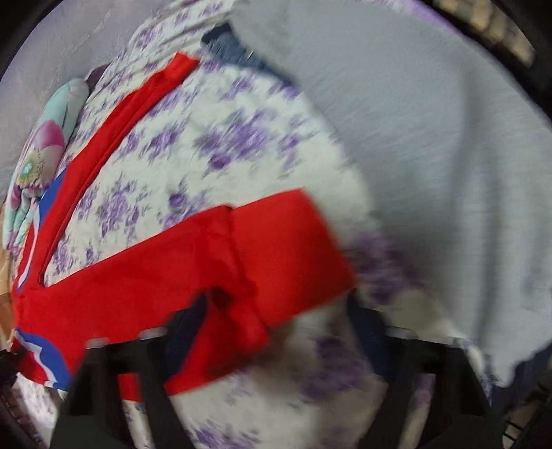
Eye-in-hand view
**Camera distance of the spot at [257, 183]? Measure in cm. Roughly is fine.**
About 14 cm.

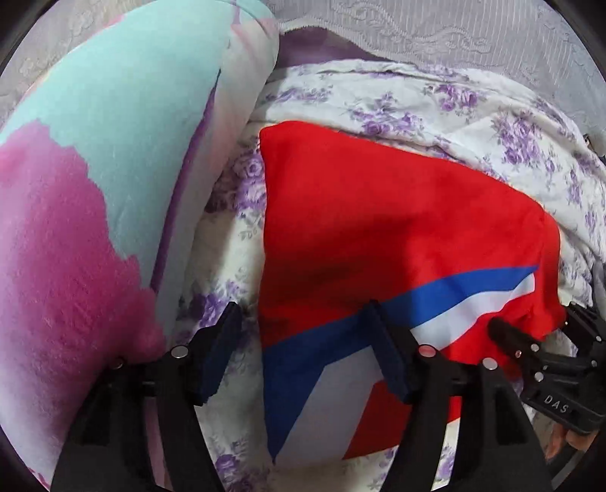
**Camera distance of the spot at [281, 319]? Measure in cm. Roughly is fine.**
About 11 cm.

